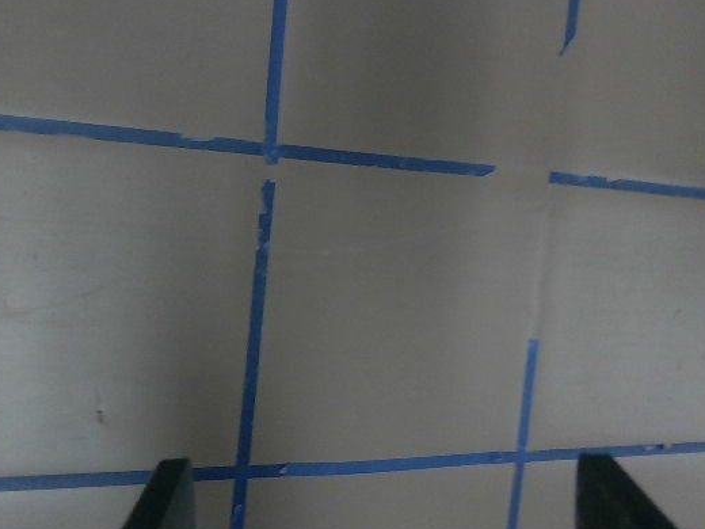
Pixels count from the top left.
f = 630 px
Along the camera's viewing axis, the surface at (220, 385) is 46 centimeters out.
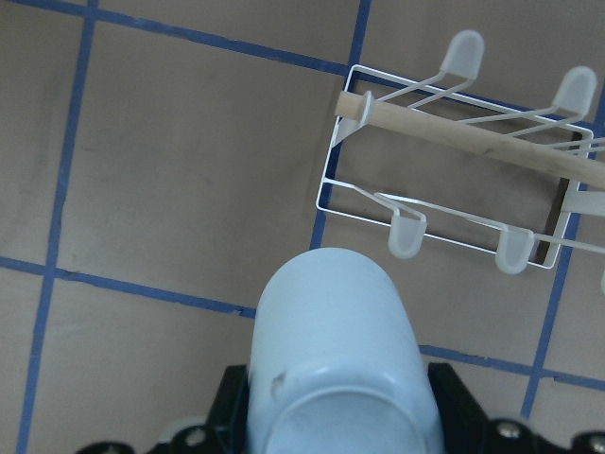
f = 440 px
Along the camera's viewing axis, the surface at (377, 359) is 12 centimeters out.
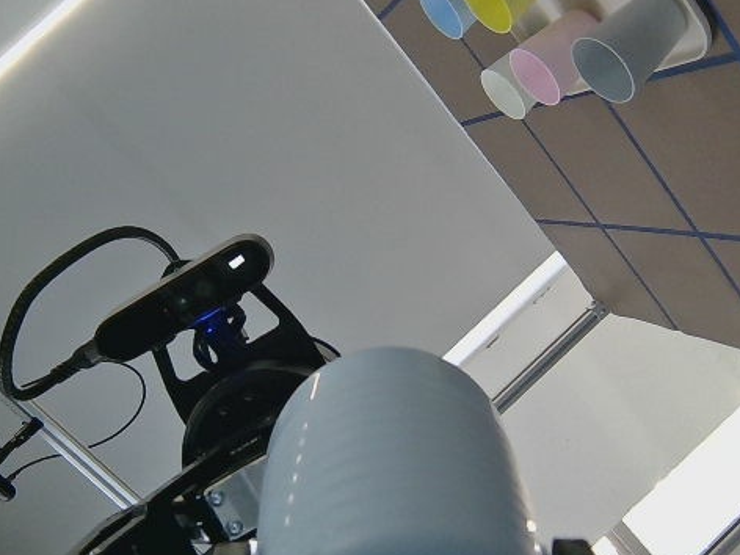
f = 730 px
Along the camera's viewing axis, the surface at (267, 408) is 29 centimeters out.
